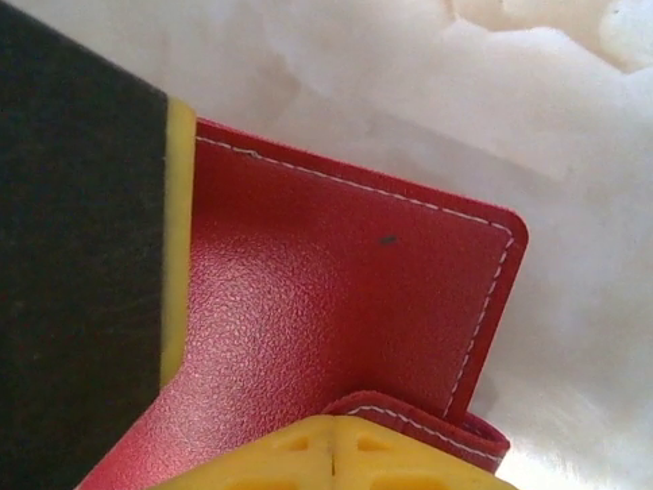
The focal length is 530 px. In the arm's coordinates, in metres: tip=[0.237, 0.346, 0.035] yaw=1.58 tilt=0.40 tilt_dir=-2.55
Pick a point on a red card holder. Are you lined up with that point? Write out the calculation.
Red card holder: at (351, 288)
Where the gripper would land: (350, 411)
Offset right in the image ≈ -0.001 m
Offset up in the image ≈ 0.025 m
Image right, in the arm's axes = (cos(yaw), sin(yaw)) = (cos(1.58), sin(1.58)) = (-0.009, 1.000)
Image up, in the arm's axes = (-sin(yaw), cos(yaw)) = (-1.000, -0.009)
Move = offset right × image right + offset up × image up = -0.001 × (-0.009, 1.000) + 0.025 × (-1.000, -0.009) = (-0.025, -0.001) m
Target = tip + move = (0.237, 0.346) + (-0.025, -0.001) = (0.212, 0.345) m
Distance to move = √((-0.025)² + (-0.001)²) = 0.025 m
Lined up (within 0.02 m)? 0.025 ≥ 0.02, so no
